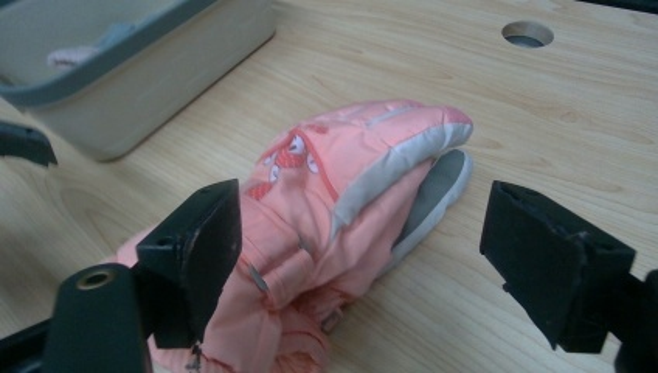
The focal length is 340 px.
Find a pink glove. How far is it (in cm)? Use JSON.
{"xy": [349, 185], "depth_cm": 16.2}
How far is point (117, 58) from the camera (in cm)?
25.1
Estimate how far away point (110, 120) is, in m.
0.274
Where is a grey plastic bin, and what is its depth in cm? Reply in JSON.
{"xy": [103, 101], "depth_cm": 26.1}
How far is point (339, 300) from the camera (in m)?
0.182
